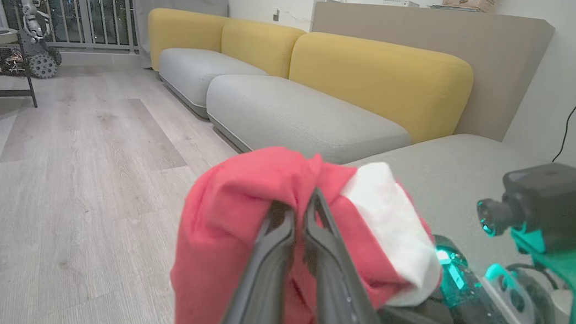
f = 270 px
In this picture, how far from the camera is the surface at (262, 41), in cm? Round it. The camera is 219 centimetres from the surface at (262, 41).
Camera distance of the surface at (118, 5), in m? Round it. 3.11 metres.
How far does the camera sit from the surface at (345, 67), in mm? Maybe 1561 millimetres.
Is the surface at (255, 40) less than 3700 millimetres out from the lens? yes
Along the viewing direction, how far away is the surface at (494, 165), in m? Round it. Maybe 0.87 metres.
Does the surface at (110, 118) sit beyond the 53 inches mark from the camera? yes
